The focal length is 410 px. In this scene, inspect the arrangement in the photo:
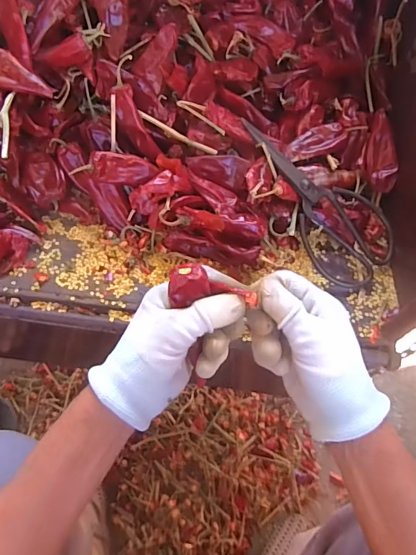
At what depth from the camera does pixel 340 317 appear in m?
0.331

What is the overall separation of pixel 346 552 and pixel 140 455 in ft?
1.321

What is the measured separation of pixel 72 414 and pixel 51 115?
31.0 centimetres

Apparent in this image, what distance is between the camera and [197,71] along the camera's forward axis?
16.18 inches

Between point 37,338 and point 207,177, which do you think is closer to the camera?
point 207,177

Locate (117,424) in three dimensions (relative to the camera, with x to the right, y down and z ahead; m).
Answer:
(-0.067, 0.106, 0.315)

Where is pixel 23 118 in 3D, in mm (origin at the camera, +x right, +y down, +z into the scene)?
(-193, -167, 408)

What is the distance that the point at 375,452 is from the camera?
0.311m

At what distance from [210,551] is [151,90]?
65.5cm

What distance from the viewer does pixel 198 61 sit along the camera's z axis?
0.410m

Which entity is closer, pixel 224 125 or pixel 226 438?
pixel 224 125

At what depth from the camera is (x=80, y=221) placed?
435 mm

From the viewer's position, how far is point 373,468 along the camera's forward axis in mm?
313

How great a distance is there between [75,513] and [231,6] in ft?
1.706

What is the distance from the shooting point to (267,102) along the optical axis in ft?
1.548

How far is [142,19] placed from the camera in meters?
0.437

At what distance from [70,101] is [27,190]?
0.117m

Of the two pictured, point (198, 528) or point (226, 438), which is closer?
point (198, 528)

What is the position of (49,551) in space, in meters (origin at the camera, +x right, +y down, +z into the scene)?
(-0.106, 0.180, 0.292)

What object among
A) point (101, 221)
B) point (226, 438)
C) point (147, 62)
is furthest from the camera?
point (226, 438)

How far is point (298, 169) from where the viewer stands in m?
0.424

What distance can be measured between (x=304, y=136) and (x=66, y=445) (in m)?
0.360

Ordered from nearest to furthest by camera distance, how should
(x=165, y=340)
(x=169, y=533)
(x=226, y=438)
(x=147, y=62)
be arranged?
(x=165, y=340)
(x=147, y=62)
(x=169, y=533)
(x=226, y=438)
